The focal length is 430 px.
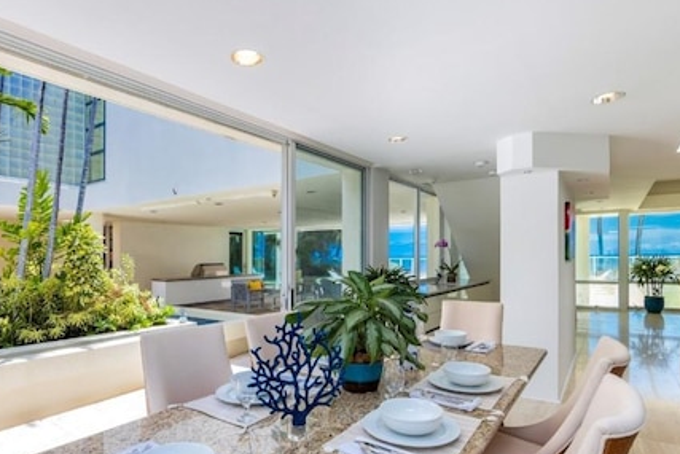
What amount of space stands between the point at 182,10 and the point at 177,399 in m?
1.79

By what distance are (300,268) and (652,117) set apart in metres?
3.18

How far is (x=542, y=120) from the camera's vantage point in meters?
3.73

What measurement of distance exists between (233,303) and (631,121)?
851 cm

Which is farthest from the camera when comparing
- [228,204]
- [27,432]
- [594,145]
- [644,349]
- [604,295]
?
[604,295]

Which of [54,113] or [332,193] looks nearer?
[332,193]

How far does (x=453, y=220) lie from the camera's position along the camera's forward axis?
7554 millimetres

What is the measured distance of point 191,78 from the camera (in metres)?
2.77

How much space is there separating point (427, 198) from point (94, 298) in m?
5.52

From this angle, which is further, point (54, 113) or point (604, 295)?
point (604, 295)

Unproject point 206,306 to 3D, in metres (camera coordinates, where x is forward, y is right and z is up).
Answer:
(9.98, -3.23, -1.93)

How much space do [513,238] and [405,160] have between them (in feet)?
5.05

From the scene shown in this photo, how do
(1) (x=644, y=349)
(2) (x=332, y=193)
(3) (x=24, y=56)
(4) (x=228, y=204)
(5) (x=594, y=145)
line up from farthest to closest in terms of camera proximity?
(4) (x=228, y=204)
(1) (x=644, y=349)
(2) (x=332, y=193)
(5) (x=594, y=145)
(3) (x=24, y=56)

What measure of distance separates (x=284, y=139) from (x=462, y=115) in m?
1.57

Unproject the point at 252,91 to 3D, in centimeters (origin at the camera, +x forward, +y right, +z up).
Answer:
(299, -61, 91)

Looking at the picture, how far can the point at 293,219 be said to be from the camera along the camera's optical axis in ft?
13.7

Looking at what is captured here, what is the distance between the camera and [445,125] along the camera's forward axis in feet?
12.6

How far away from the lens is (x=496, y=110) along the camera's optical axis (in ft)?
11.4

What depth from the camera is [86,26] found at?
83.2 inches

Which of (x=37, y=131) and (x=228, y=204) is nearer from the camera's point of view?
(x=37, y=131)

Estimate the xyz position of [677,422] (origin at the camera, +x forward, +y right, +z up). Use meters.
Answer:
(3.47, 2.63, -1.55)

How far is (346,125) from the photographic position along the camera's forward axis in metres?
3.80
